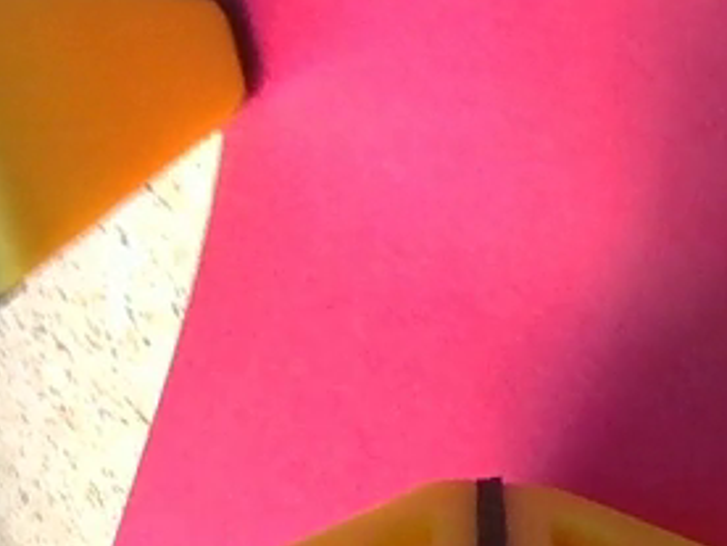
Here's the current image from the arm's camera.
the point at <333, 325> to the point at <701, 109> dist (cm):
7
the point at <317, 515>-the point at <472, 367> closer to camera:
point at <472, 367>
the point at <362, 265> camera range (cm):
13
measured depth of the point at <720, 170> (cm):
8
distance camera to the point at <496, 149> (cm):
10
